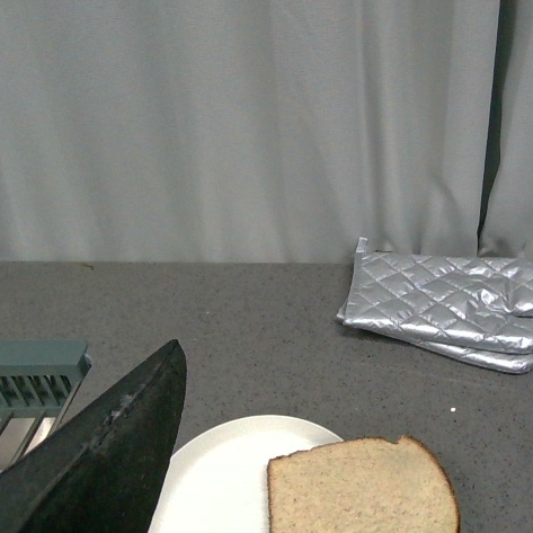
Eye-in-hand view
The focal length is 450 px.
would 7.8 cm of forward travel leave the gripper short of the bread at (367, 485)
Yes.

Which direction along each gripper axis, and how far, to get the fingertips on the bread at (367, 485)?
Right by 2.1 cm, down by 23.7 cm, forward by 12.8 cm.

